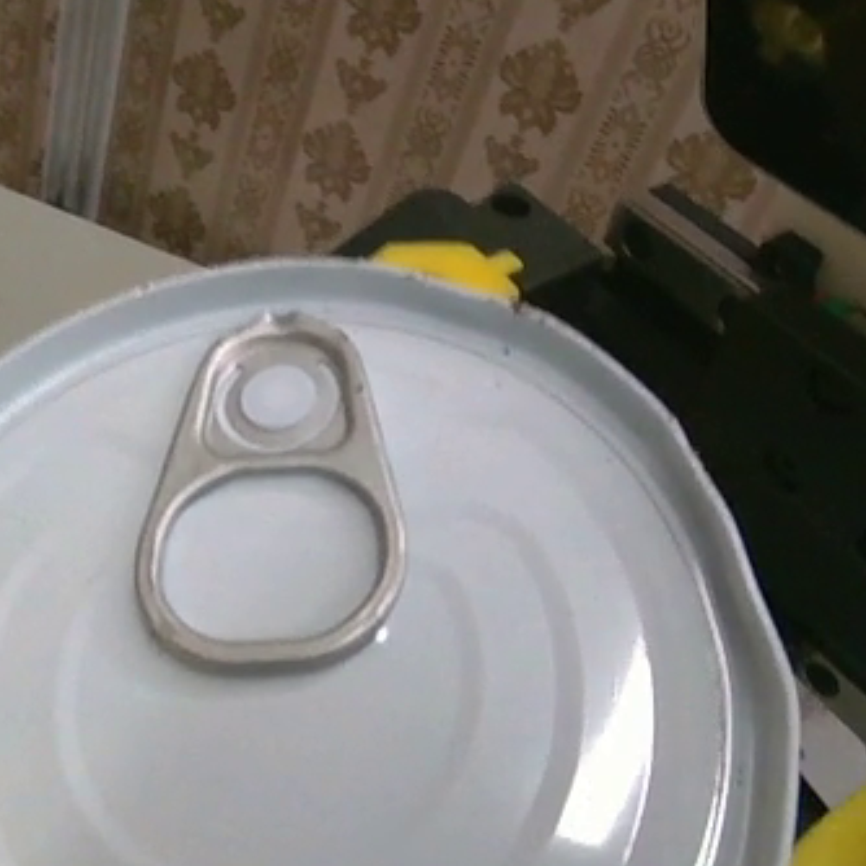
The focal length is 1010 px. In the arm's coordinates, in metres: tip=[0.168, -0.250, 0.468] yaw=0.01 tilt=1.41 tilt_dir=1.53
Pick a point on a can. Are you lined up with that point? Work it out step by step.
Can: pixel (289, 654)
Spot straight below the gripper: (412, 772)
Offset right in the image ≈ -0.015 m
Offset up in the image ≈ -0.006 m (as if seen from straight overhead; perspective puts the point's pixel above the landing spot)
Image right, in the arm's axes = (cos(yaw), sin(yaw)) = (cos(0.01), sin(0.01)) = (1.000, 0.010)
Image up, in the arm's axes = (-sin(yaw), cos(yaw)) = (-0.010, 1.000)
Move = offset right × image right + offset up × image up = -0.015 × (1.000, 0.010) + (-0.006) × (-0.010, 1.000) = (-0.015, -0.006) m
New position = tip + move = (0.168, -0.250) + (-0.015, -0.006) = (0.153, -0.256) m
Distance to move = √((-0.015)² + (-0.006)²) = 0.016 m
Lined up (within 0.02 m)? 0.016 < 0.02, so yes
